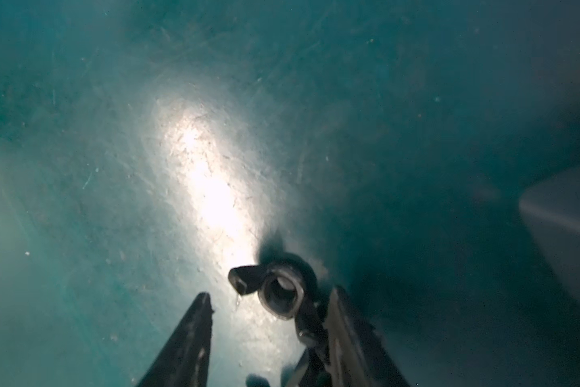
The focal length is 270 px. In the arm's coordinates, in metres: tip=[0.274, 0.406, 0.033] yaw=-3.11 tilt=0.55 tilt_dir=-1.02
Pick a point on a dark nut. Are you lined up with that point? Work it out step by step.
Dark nut: pixel (280, 289)
Going straight down, the gripper lands at: (281, 300)
Gap right in the image ~ 0.000 m
Gap up in the image ~ 0.003 m
Image right, in the arm's axes = (cos(yaw), sin(yaw)) = (cos(-3.11), sin(-3.11)) = (-1.000, -0.032)
Image up, in the arm's axes = (-sin(yaw), cos(yaw)) = (0.032, -1.000)
Move = gap right * image right + gap up * image up = 0.000 * (-1.000, -0.032) + 0.003 * (0.032, -1.000) = (0.000, -0.003) m
Target = tip + move = (0.274, 0.406) + (0.000, -0.003) = (0.274, 0.403) m
Distance to move = sqrt(0.000**2 + (-0.003)**2) = 0.003 m
Lined up (within 0.02 m)? 0.003 < 0.02, so yes
